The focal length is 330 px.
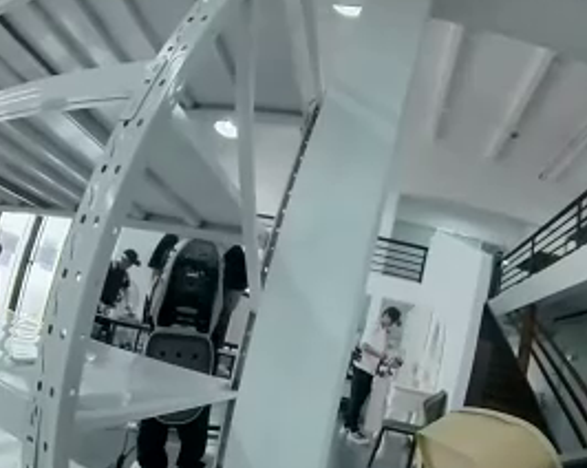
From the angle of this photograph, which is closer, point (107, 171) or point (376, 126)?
point (107, 171)

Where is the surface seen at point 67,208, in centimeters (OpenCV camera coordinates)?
(-81.2, -12.8, 117.0)

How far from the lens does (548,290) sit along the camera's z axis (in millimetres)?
3673

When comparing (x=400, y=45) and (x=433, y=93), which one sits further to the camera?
(x=433, y=93)

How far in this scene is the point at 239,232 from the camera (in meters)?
1.00

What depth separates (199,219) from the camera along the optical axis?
100.2cm

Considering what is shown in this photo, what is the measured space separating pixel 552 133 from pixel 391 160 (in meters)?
6.65

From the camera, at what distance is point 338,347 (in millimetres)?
682

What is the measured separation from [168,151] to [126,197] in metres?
0.27

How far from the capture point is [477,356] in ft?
7.58

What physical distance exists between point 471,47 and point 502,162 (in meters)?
2.67

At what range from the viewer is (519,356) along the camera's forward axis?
13.039 feet

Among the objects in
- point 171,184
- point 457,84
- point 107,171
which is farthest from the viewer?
point 457,84

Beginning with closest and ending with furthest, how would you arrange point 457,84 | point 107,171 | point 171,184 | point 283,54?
point 107,171, point 171,184, point 283,54, point 457,84

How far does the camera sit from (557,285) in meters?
3.46

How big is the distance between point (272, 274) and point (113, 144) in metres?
0.47

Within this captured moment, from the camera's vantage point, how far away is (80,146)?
67.2 centimetres

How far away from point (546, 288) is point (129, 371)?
492.8 cm

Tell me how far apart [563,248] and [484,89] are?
10.707ft

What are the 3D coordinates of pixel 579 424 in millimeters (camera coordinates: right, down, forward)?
(3062, 1896, 2320)

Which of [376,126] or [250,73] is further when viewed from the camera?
[376,126]

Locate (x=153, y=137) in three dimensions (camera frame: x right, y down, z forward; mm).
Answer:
(-164, -116, 404)

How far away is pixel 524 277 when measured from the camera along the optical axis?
4.87 metres
